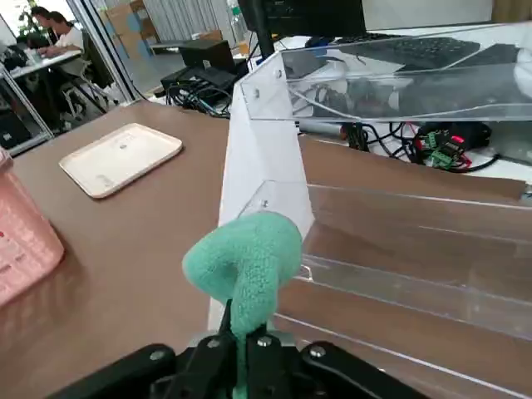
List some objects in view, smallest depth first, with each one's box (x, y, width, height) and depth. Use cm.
black keyboard: [337, 33, 143, 36]; 22.5 cm
pink plastic basket: [0, 149, 64, 157]; 44.8 cm
white tray: [59, 123, 124, 76]; 73.5 cm
black box: [178, 39, 57, 34]; 99.3 cm

